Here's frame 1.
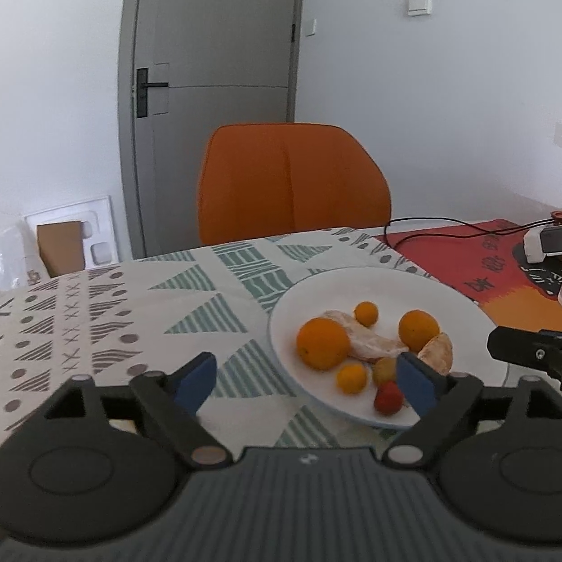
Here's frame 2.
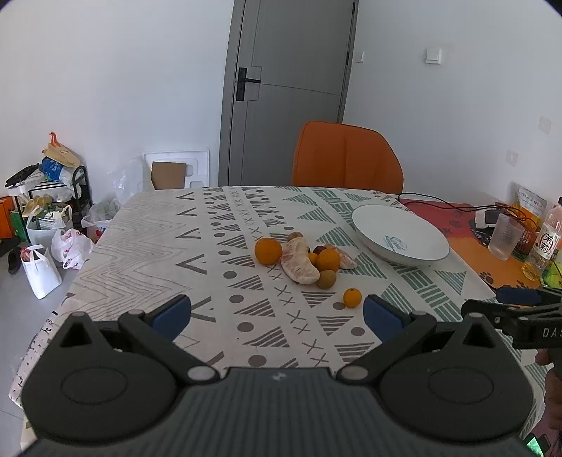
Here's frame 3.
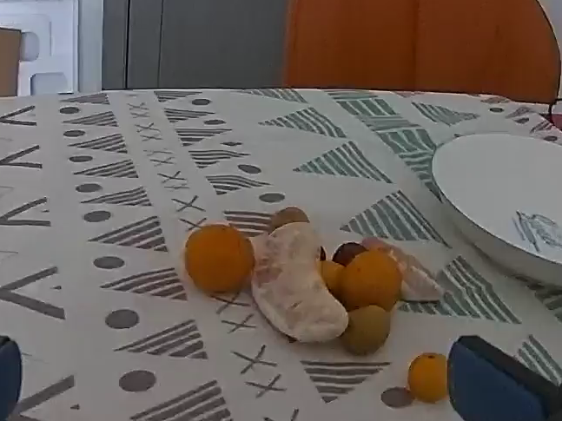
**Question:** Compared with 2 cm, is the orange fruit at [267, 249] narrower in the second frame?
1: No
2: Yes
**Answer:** 1

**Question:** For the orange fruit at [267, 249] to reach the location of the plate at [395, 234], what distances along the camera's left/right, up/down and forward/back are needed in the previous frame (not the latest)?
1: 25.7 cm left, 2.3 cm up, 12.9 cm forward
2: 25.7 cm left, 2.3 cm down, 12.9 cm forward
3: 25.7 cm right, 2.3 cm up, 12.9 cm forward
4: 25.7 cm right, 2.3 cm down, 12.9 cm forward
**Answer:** 3

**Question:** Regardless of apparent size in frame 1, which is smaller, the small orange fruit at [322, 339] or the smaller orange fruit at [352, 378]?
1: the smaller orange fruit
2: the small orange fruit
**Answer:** 1

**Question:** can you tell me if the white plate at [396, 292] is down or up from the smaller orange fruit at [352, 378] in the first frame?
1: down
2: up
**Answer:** 2

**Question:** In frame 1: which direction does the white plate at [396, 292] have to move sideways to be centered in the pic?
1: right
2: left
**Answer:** 2

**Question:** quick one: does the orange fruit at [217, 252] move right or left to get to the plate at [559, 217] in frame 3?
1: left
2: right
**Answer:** 2

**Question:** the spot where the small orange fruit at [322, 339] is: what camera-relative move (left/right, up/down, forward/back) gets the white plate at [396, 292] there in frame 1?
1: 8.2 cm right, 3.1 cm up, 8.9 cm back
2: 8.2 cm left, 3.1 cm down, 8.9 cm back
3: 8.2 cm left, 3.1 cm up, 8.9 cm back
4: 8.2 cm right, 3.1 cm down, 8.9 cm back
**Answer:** 2

